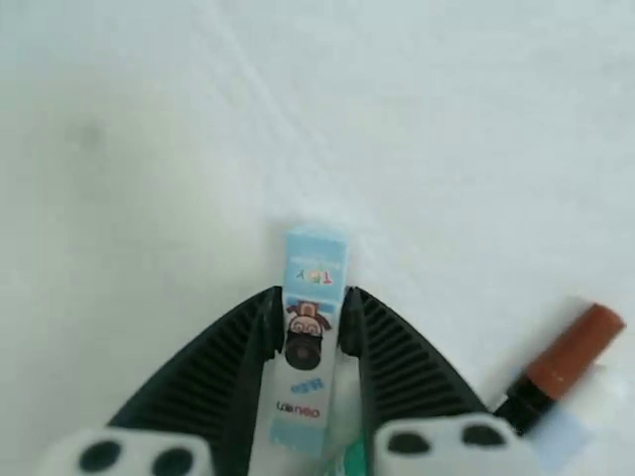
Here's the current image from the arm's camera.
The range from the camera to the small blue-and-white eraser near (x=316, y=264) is 124 mm.
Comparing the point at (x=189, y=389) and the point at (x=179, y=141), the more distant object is the point at (x=179, y=141).
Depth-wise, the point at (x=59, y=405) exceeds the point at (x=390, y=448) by 94 mm.
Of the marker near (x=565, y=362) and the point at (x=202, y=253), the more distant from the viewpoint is the point at (x=202, y=253).
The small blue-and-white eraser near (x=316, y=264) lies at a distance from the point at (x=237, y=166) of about 42 mm.
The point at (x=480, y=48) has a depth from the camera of 124 mm.
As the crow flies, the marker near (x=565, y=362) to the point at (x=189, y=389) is 103 mm.
